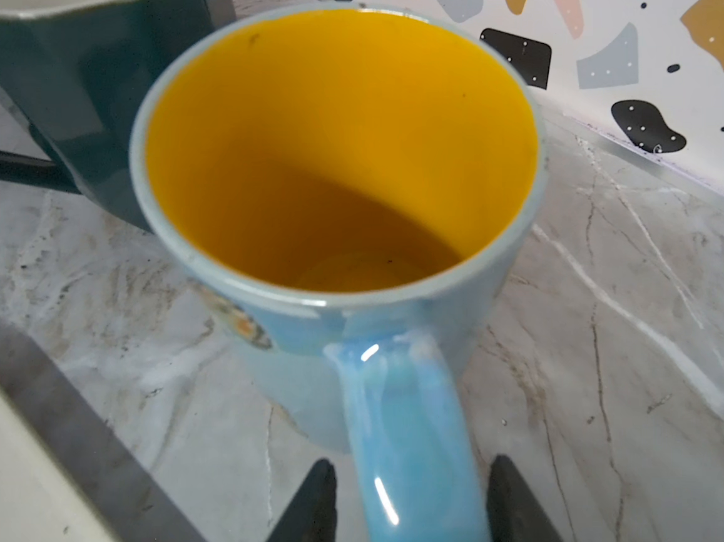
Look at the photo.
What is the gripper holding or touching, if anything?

The gripper's fingers are on either side of the light blue mug's handle, but it isn't clear whether they are touching it.

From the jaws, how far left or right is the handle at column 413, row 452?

right: 0.1 centimeters

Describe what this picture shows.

A light blue mug with a yellow inside stands on a grey marble-patterned surface with its handle between two dark gripper fingers, next to a dark green cup and in front of a white backdrop with colourful speckled shapes.

